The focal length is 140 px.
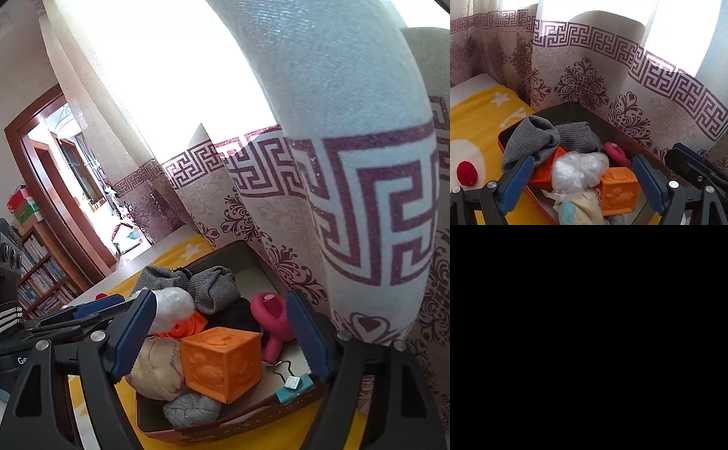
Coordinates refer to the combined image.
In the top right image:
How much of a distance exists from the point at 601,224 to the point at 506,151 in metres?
0.128

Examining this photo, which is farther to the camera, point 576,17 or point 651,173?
point 576,17

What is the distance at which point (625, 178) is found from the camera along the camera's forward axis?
0.543ft

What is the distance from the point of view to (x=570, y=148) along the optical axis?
0.195 metres

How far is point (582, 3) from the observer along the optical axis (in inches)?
7.92

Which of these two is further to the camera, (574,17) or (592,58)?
(592,58)

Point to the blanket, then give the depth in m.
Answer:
[466,120], 0.244 m

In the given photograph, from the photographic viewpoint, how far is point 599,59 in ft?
0.894

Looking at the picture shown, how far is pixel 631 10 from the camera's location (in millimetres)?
187

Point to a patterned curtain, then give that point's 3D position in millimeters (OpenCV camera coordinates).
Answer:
[592, 59], at (8, -111, 279)

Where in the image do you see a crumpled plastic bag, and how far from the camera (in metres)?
(578,171), 0.141 metres

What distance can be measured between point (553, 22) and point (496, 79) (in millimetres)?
333

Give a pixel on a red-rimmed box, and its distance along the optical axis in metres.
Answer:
[502,139], 0.183 metres

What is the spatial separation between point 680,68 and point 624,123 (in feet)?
0.426

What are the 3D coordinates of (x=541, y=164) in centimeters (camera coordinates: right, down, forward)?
(-5.8, 6.5, 15.9)

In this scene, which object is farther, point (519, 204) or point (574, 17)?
point (574, 17)

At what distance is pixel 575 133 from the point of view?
19.9cm

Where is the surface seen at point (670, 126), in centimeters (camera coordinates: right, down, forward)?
(13.3, 2.2, 20.2)

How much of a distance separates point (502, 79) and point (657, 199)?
0.490 m

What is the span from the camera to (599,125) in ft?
0.909

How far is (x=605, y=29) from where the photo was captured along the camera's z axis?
0.233 m
